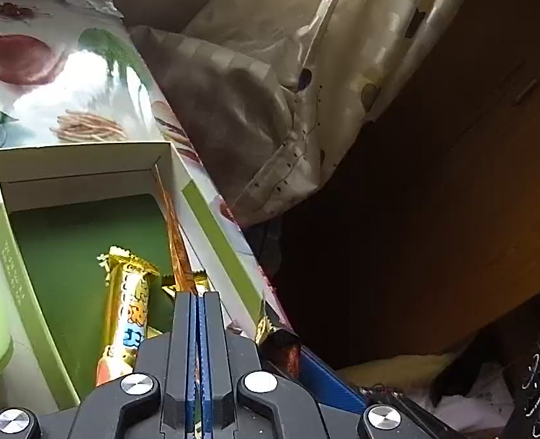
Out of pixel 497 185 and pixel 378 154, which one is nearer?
pixel 497 185

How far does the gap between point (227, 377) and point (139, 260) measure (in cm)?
18.6

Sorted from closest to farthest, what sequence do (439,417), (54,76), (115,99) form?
(54,76) < (115,99) < (439,417)

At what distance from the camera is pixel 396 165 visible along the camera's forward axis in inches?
34.92

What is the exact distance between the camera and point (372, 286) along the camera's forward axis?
96.1 cm

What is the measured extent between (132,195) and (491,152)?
0.771 m

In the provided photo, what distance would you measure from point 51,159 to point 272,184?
1.527 ft

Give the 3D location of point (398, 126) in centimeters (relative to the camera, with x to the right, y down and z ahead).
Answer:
(29.9, -20.5, 86.0)

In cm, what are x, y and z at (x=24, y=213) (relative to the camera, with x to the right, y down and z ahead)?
(-15.4, -0.3, 21.7)

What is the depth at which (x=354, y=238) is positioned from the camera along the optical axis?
3.181 ft

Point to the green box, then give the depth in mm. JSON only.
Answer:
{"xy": [91, 170], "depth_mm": 267}

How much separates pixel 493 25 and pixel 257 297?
31.43 inches

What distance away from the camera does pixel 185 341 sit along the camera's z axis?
9.7 cm

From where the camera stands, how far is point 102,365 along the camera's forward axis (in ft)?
0.575

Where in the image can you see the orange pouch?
(175, 235)

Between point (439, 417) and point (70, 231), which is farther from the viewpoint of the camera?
point (439, 417)

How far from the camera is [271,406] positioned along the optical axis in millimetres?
75

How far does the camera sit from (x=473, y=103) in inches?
29.97

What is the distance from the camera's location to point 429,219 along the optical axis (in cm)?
86.6
